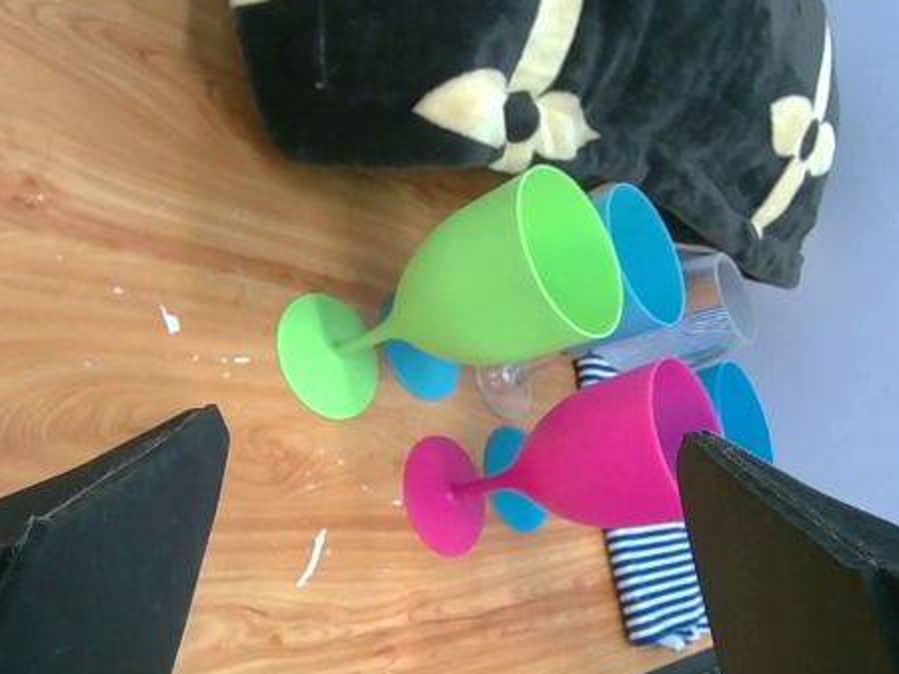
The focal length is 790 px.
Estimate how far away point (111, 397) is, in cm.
34.0
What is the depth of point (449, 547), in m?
0.48
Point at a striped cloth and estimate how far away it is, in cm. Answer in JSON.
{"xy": [651, 561], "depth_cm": 64.1}
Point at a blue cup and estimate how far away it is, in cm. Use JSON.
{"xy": [745, 425], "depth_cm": 49.2}
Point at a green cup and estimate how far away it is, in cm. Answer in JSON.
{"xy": [513, 281], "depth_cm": 32.5}
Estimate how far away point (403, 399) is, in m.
0.49
